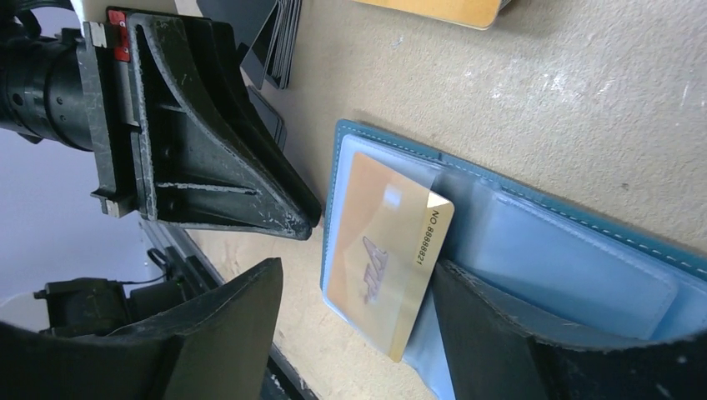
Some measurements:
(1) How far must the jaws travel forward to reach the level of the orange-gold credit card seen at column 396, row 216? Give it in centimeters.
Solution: 1.6 cm.
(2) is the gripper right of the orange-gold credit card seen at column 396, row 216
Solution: No.
